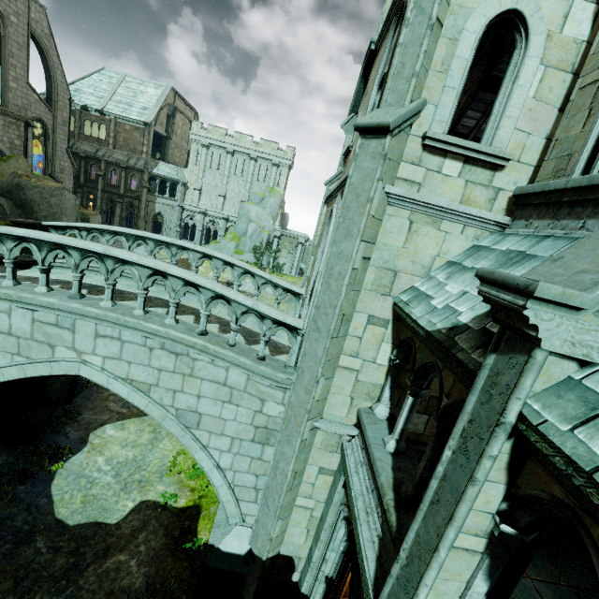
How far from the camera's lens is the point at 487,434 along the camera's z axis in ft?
8.26

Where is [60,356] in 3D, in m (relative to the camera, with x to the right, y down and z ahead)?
(-5.08, 1.20, 6.36)

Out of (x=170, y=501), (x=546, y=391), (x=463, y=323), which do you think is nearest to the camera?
(x=546, y=391)

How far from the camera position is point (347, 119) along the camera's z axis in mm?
11391

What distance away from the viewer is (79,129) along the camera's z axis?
37.5 meters

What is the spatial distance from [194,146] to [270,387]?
42968 millimetres

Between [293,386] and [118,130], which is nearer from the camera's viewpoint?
[293,386]

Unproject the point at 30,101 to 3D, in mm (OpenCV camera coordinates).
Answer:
(-24033, -17680, 26750)

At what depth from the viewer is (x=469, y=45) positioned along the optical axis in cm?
462

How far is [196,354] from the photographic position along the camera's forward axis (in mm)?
6309

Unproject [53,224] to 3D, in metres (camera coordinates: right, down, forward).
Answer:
(-7.18, -2.20, 8.76)

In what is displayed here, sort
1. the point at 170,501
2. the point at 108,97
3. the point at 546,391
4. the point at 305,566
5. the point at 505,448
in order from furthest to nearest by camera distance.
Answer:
the point at 108,97, the point at 170,501, the point at 305,566, the point at 505,448, the point at 546,391

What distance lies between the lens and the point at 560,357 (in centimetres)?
226

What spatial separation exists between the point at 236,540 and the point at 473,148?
9.53m

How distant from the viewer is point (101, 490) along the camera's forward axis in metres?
9.52

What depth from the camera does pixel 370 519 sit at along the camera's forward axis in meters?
4.59

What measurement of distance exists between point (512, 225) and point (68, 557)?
42.2ft

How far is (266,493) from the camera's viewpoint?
6707 mm

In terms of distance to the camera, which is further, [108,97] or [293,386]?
[108,97]

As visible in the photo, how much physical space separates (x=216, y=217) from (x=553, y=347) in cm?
4393

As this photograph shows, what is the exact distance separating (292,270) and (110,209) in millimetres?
26856

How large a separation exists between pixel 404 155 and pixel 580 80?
2628mm

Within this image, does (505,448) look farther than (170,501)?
No
